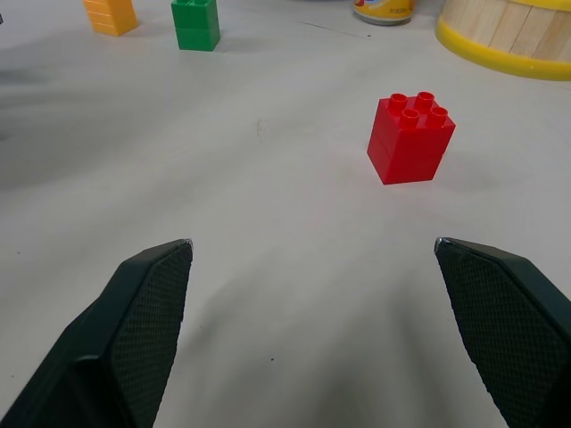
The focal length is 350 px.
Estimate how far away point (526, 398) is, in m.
0.064
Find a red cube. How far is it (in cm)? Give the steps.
Location: (410, 136)
Opposite edges: (400, 183), (422, 92)
Apparent size = sqrt((422 - 400)^2 + (183 - 92)^2) = 94 px
Real size ≈ 4.8 cm
Distance = focal length * real size / apparent size = 350 * 4.8 / 94 = 17.9 cm
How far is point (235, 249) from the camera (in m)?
0.158
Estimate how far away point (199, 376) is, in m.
0.119
